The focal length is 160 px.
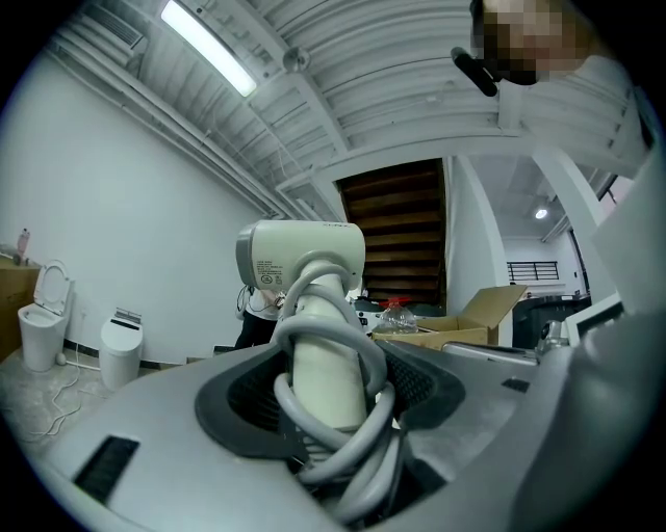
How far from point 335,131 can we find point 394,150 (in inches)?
23.62

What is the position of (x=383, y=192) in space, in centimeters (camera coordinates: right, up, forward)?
(68.2, 95.6, 186.9)

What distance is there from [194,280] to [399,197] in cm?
271.9

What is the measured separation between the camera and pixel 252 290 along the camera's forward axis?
1672mm

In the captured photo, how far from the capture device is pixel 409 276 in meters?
2.393

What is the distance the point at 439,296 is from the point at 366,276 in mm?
1307

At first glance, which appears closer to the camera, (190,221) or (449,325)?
(449,325)

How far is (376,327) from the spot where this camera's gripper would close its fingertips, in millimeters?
891

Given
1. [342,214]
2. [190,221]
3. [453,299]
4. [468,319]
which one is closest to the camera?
[468,319]

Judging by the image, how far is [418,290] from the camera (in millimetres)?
2493

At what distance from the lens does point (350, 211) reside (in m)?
2.132

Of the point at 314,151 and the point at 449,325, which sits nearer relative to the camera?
the point at 449,325

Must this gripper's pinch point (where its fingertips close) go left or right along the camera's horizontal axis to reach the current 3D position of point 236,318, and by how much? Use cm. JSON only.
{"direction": "left", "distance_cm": 137.5}

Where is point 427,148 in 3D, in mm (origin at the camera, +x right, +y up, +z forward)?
(910, 1121, 1137)

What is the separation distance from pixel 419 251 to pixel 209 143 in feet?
9.956

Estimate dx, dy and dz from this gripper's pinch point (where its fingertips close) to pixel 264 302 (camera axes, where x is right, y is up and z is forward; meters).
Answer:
(-0.708, -0.337, 1.468)

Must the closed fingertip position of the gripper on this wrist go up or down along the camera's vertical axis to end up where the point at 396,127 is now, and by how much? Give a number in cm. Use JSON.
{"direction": "up", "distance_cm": 146.6}

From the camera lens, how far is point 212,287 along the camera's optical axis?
5.791 ft

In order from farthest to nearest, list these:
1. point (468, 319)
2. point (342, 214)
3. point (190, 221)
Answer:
point (342, 214), point (190, 221), point (468, 319)

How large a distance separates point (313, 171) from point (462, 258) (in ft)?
6.332

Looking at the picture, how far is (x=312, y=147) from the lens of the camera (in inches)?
63.68

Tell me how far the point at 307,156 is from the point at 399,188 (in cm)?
122.3

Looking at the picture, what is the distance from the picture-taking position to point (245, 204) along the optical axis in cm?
218.7

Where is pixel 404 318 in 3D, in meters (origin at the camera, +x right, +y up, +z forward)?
(0.430, -0.306, 0.845)

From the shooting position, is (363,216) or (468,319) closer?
(468,319)

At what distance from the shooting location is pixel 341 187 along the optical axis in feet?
6.499

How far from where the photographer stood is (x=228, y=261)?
197.8 centimetres
